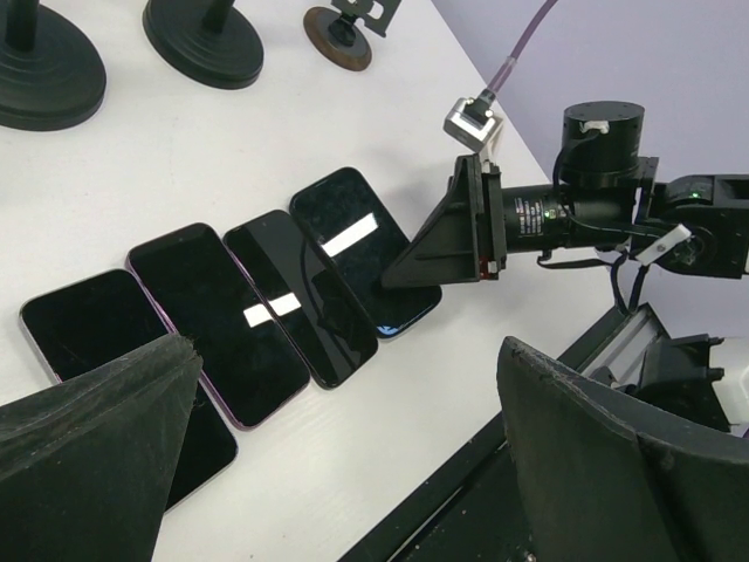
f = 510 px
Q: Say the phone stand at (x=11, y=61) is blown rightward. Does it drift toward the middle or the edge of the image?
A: the middle
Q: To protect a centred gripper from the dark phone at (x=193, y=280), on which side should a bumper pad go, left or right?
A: left
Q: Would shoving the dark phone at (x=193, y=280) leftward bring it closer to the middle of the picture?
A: no
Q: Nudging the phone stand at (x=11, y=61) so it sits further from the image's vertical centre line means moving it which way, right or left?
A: left
